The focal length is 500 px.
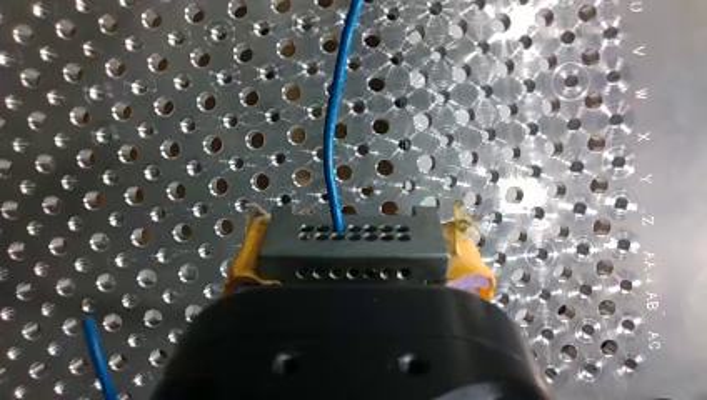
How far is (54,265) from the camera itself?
0.795 feet

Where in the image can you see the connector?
[347, 244]

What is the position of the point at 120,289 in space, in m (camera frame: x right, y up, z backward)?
(-0.112, -0.040, -0.243)

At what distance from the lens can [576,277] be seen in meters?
0.244

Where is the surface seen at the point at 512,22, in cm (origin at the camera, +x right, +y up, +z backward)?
(7.5, 8.6, -23.3)

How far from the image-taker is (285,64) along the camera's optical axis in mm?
234

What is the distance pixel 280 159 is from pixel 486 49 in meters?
0.110

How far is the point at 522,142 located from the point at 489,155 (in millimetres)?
17

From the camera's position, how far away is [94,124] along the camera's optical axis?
0.237 metres

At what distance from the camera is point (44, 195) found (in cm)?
24.0

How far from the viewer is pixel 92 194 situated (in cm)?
23.9

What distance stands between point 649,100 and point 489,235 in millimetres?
98

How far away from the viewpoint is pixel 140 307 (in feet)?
0.801

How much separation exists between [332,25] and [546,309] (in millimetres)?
170

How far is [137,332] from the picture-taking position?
24.5 cm
